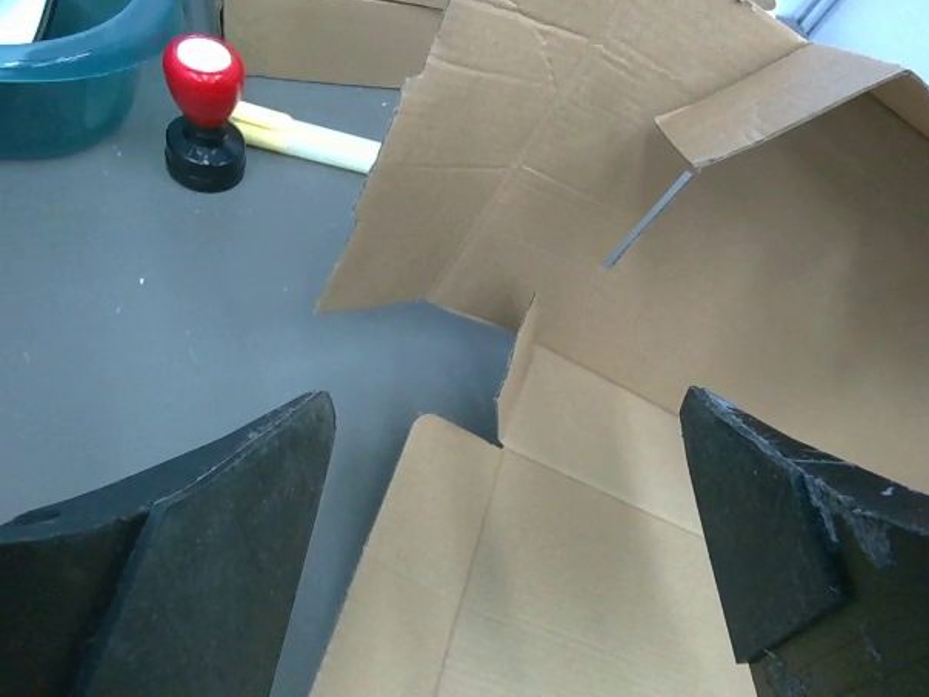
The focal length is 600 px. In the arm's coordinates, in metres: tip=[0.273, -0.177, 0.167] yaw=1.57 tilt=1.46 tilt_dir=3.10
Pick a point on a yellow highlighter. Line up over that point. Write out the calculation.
Yellow highlighter: pixel (268, 128)
Spot straight below the gripper: (390, 541)
Error right in the image ≈ -0.097 m
Error up in the image ≈ 0.223 m
Image right, in the arm's axes = (cos(yaw), sin(yaw)) = (cos(1.57), sin(1.57)) = (0.001, 1.000)
Image up, in the arm's axes = (-sin(yaw), cos(yaw)) = (-1.000, 0.001)
Move = error right × image right + error up × image up = -0.097 × (0.001, 1.000) + 0.223 × (-1.000, 0.001) = (-0.223, -0.097) m
Target = tip + move = (0.273, -0.177) + (-0.223, -0.097) = (0.050, -0.274) m
Length of the move = √((-0.223)² + (-0.097)²) = 0.243 m
Lined up before the move (within 0.02 m)? 0.243 ≥ 0.02, so no
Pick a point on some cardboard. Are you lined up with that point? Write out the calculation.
Cardboard: pixel (293, 31)
Spot straight below the gripper: (390, 541)
Error right in the image ≈ -0.098 m
Error up in the image ≈ 0.288 m
Image right, in the arm's axes = (cos(yaw), sin(yaw)) = (cos(1.57), sin(1.57)) = (0.001, 1.000)
Image up, in the arm's axes = (-sin(yaw), cos(yaw)) = (-1.000, 0.001)
Move = error right × image right + error up × image up = -0.098 × (0.001, 1.000) + 0.288 × (-1.000, 0.001) = (-0.288, -0.098) m
Target = tip + move = (0.273, -0.177) + (-0.288, -0.098) = (-0.015, -0.275) m
Length of the move = √((-0.288)² + (-0.098)²) = 0.304 m
Lined up (within 0.02 m)? 0.304 ≥ 0.02, so no
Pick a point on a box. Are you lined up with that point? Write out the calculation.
Box: pixel (797, 274)
Spot straight below the gripper: (390, 541)
Error right in the image ≈ 0.143 m
Error up in the image ≈ 0.097 m
Image right, in the arm's axes = (cos(yaw), sin(yaw)) = (cos(1.57), sin(1.57)) = (0.001, 1.000)
Image up, in the arm's axes = (-sin(yaw), cos(yaw)) = (-1.000, 0.001)
Move = error right × image right + error up × image up = 0.143 × (0.001, 1.000) + 0.097 × (-1.000, 0.001) = (-0.097, 0.143) m
Target = tip + move = (0.273, -0.177) + (-0.097, 0.143) = (0.176, -0.034) m
Length of the move = √((-0.097)² + 0.143²) = 0.173 m
Lined up (within 0.02 m)? 0.173 ≥ 0.02, so no
